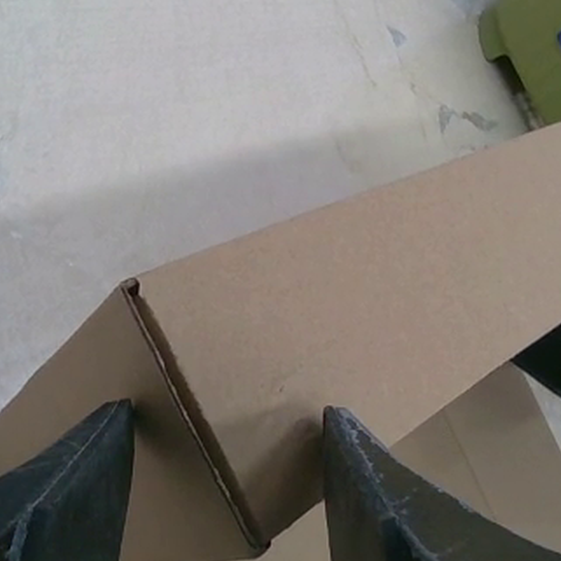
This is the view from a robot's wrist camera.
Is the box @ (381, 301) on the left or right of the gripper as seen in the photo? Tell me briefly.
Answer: Right, no doubt.
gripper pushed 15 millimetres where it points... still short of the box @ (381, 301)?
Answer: Yes
